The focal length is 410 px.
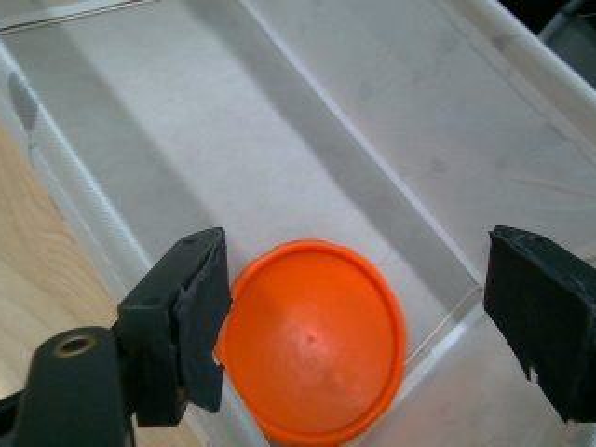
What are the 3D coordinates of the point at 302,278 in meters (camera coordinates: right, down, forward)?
(0.004, 0.045, 0.329)

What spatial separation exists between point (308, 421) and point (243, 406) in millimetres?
208

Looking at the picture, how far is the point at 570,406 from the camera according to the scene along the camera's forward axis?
70 mm

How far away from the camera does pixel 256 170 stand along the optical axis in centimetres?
37.5

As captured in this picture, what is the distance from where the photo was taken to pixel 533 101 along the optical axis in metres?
0.270

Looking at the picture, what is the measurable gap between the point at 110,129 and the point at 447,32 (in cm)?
28.8

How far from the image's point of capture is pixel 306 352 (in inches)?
11.97

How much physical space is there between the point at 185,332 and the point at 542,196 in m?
0.307

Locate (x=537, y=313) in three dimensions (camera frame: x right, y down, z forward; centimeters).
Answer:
(4.9, 1.8, 7.9)

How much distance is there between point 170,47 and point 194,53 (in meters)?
0.023

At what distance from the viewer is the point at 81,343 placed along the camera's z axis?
6.7 centimetres

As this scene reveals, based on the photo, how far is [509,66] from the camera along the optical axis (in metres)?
0.271

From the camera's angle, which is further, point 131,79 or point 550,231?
point 131,79

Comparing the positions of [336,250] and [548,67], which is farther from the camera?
[336,250]

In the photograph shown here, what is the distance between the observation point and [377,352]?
31.3 centimetres

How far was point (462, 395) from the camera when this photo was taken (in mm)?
253

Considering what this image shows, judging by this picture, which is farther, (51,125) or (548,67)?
(548,67)
